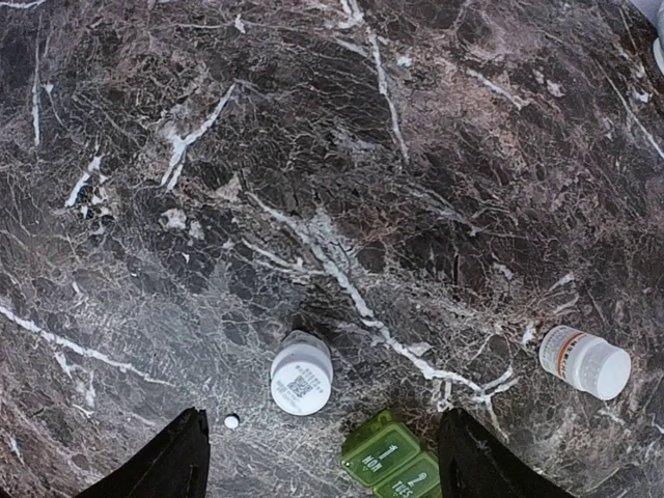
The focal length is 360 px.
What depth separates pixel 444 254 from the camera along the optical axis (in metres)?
0.191

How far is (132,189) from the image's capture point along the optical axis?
0.606 feet

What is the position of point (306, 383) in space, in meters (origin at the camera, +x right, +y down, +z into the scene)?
(-0.006, 0.056, 0.141)

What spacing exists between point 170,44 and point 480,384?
0.285m

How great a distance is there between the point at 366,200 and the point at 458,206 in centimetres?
5.3

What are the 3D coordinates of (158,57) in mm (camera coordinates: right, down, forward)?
(-101, -118, 181)

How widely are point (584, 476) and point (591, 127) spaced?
283 millimetres

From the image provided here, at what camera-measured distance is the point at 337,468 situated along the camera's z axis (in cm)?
19.5

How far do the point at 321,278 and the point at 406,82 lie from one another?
12.2 cm

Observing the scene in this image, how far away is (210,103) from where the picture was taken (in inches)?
7.24

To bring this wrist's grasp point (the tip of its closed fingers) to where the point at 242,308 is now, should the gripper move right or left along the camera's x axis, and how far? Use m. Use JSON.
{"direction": "left", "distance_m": 0.044}

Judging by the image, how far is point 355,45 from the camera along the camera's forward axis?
7.27 inches

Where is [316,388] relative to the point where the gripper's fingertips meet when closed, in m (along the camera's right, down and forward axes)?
(-0.003, 0.006, 0.048)

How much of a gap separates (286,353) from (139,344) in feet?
0.327

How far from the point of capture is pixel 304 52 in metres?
0.184

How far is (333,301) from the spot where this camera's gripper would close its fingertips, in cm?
10.0

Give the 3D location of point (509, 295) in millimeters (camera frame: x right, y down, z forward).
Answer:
(113, 27, 193)

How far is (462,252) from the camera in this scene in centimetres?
19.1

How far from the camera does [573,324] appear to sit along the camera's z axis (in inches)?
7.70

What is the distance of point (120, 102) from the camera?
18.2 centimetres

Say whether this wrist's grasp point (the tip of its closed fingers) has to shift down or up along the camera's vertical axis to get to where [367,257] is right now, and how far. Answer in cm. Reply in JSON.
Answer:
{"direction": "up", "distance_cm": 4.8}

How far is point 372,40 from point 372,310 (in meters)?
0.157
